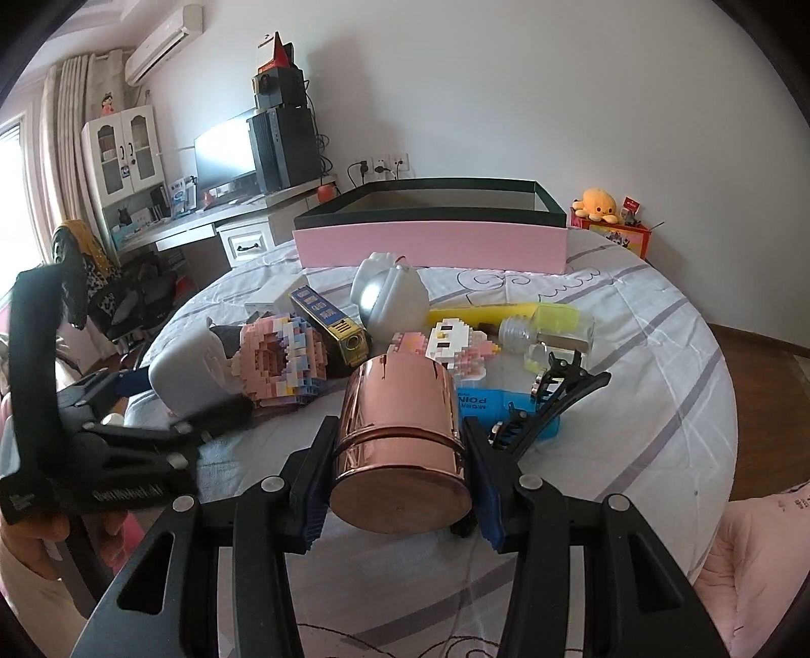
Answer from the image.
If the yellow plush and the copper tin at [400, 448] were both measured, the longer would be the yellow plush.
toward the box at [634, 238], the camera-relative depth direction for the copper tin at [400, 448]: farther
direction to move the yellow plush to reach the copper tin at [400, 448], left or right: left
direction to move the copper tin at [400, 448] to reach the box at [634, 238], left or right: right
